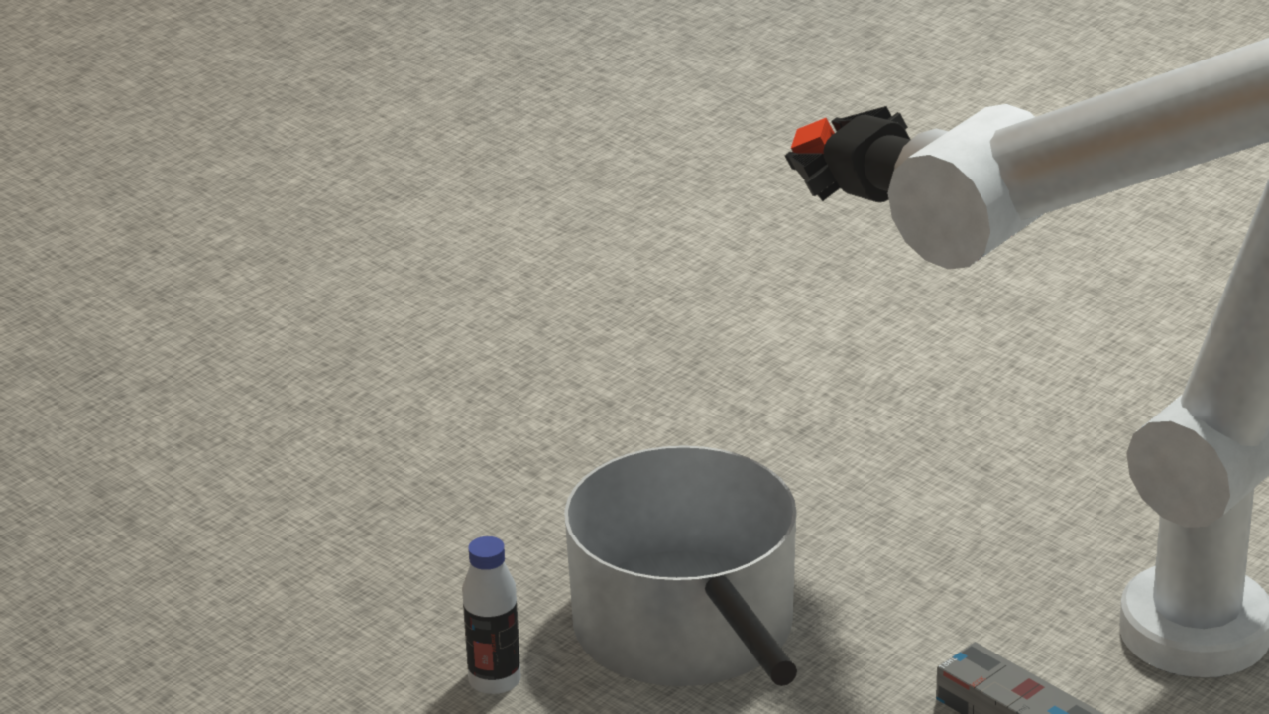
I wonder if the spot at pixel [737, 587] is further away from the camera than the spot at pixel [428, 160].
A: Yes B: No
B

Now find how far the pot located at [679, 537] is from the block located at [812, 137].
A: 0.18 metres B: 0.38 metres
B

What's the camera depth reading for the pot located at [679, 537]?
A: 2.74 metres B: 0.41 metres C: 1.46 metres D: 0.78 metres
A

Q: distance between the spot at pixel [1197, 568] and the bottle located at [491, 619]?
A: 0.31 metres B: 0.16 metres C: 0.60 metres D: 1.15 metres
C

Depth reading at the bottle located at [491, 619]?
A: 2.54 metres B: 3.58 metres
A

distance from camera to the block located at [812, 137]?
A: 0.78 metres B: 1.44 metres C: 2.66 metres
C

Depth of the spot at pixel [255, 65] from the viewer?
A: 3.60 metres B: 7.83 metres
A

